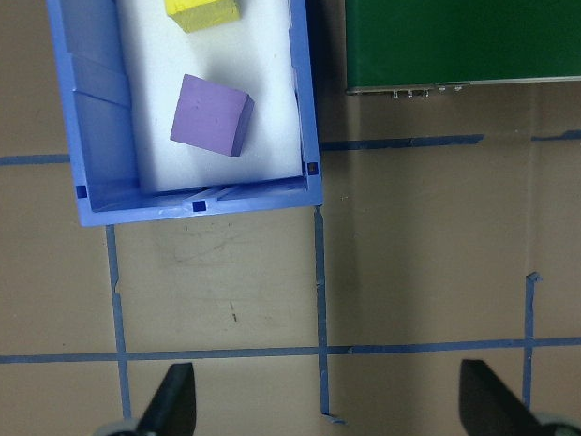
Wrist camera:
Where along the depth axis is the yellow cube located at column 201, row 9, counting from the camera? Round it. about 39 cm
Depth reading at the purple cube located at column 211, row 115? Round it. about 39 cm
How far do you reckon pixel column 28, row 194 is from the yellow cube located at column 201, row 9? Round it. about 30 cm
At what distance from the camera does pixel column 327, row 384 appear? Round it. about 52 cm
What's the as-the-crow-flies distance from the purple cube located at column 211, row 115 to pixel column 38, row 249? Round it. about 29 cm
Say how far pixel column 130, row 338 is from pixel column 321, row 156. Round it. about 32 cm
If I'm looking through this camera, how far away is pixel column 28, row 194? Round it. about 50 cm
